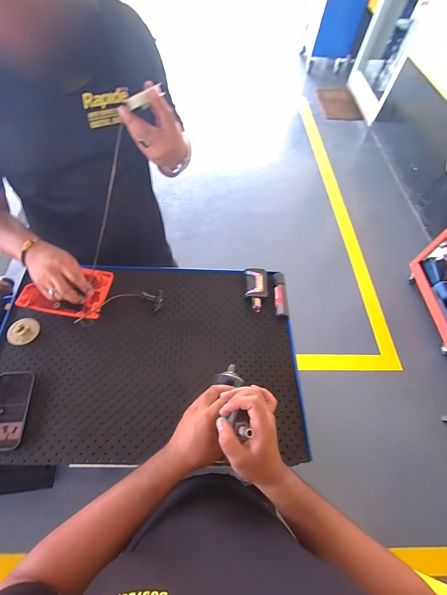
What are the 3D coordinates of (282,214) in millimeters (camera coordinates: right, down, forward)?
(453, -628, 2267)

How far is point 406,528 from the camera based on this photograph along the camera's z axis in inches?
61.17

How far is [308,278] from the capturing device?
1932 mm

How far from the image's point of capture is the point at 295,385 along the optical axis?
0.57 meters

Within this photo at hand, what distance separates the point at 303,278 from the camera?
1.94 meters

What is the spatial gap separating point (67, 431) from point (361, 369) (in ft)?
6.03

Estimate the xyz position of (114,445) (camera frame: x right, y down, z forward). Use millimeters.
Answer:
(-210, 287, 474)

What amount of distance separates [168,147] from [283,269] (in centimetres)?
146.9

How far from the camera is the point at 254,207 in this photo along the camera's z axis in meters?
2.39

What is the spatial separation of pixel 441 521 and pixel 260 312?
184.6 cm

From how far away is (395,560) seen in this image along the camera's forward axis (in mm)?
313

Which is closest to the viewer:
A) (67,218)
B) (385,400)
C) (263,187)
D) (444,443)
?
(67,218)

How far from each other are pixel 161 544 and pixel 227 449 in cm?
12.5

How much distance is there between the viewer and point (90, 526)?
0.30 m

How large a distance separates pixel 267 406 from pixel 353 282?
1.80 metres

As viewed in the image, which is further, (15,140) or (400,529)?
(400,529)

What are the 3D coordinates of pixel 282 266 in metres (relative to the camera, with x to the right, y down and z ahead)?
(0.400, -0.195, 1.936)

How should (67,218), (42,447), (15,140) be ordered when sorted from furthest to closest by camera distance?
(67,218)
(15,140)
(42,447)

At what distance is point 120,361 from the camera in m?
0.57

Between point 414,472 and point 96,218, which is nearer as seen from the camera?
point 96,218

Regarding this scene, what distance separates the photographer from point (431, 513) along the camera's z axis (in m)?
1.49

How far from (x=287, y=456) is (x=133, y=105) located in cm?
69.0

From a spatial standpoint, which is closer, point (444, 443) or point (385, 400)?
point (444, 443)
